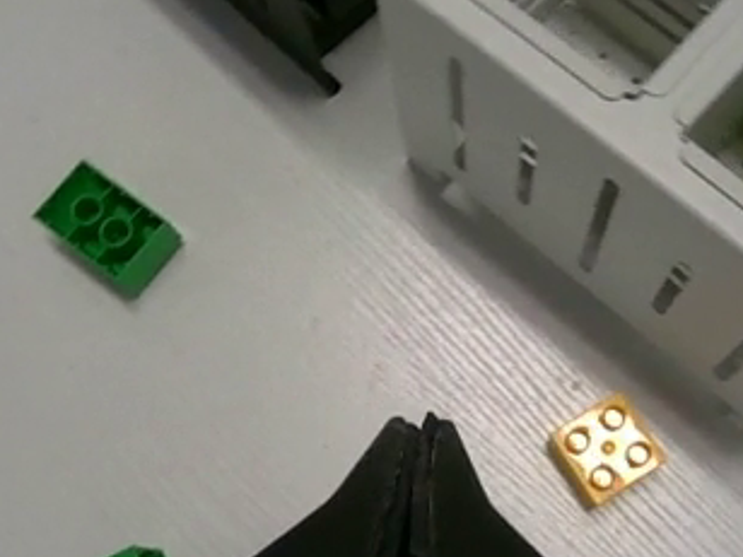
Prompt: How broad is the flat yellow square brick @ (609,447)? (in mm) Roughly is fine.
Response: 33

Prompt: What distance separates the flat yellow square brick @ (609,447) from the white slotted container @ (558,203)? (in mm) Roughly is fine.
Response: 94

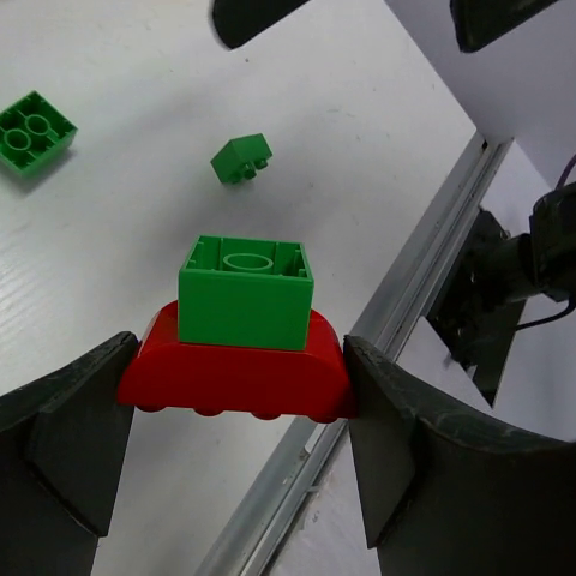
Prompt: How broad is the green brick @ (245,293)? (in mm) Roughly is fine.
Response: 31

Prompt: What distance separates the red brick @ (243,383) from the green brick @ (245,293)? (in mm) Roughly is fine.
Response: 23

